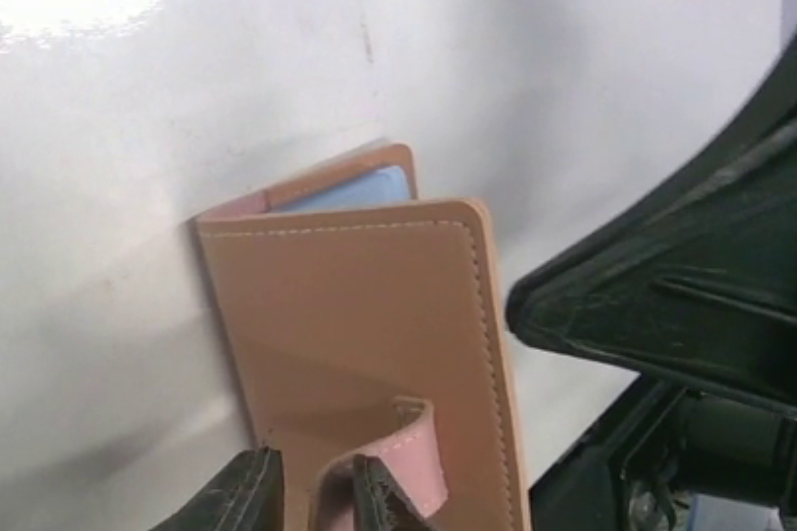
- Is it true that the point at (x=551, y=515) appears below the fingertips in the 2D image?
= yes
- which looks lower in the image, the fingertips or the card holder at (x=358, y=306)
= the fingertips
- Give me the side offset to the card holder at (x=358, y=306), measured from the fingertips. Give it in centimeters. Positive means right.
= 0.8
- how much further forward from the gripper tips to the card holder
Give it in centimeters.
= 3.3
